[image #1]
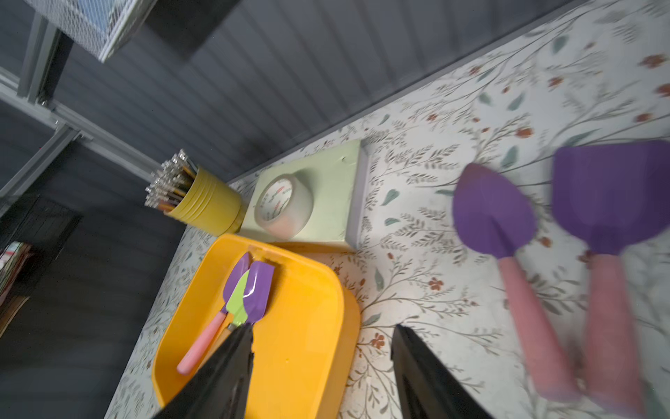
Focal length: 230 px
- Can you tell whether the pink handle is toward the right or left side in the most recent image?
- right
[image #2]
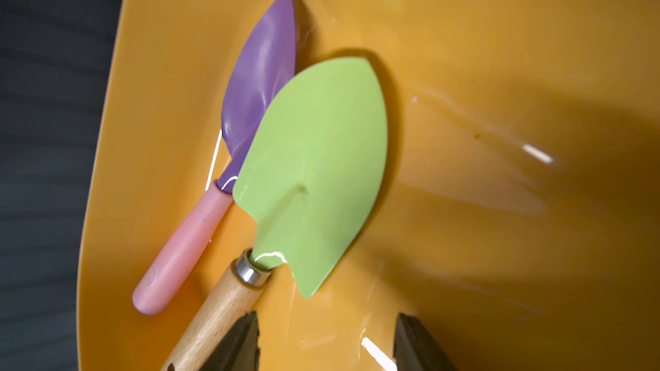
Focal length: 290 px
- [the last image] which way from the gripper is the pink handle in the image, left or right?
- left
